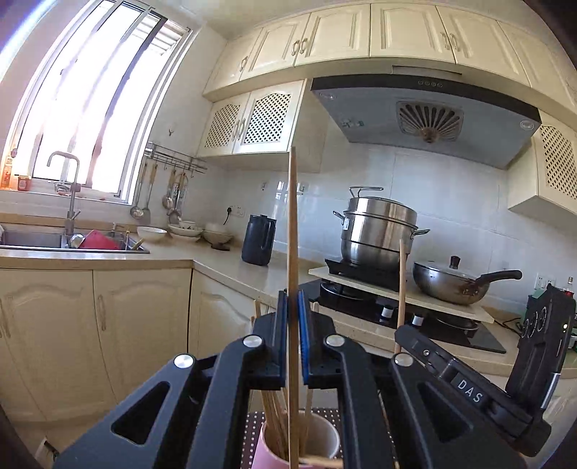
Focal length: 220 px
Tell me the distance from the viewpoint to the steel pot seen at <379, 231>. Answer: 69.9 cm.
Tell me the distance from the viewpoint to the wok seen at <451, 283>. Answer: 53.4 cm.
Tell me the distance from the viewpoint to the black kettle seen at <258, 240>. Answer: 102.7 cm.
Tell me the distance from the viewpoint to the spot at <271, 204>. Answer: 142.4 cm.
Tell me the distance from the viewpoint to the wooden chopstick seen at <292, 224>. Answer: 14.8 cm.
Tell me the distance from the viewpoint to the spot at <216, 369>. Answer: 6.3 cm.
